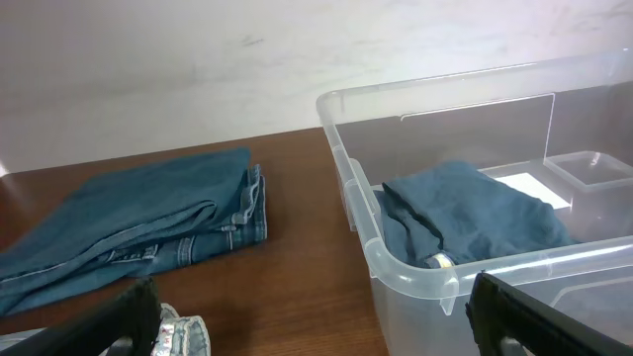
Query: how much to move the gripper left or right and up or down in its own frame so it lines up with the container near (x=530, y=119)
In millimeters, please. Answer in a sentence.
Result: To line the gripper up with the container near (x=530, y=119) in its own frame, it should move 269 mm right and 37 mm down.
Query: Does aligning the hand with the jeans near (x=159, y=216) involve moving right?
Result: No
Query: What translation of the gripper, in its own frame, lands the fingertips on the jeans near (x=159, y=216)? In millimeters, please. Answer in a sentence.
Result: Measured from the fingertips in the gripper's own frame, the jeans near (x=159, y=216) lies 160 mm left, 105 mm down and 204 mm forward.
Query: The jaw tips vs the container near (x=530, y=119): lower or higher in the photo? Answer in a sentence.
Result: The jaw tips are lower in the photo.
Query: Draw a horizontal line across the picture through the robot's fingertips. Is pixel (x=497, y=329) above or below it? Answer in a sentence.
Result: In the picture, pixel (x=497, y=329) is below the robot's fingertips.
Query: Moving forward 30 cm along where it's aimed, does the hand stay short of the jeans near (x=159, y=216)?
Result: No
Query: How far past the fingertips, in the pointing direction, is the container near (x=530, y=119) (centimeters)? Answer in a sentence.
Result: The forward offset of the container near (x=530, y=119) from the gripper's fingertips along the approach axis is 32.4 cm.
